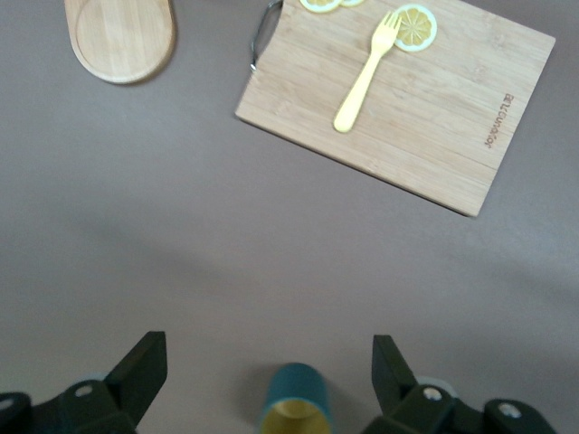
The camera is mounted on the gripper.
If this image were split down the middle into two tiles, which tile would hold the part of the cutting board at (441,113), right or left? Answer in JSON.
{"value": "right"}
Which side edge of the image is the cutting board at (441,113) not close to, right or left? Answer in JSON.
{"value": "left"}
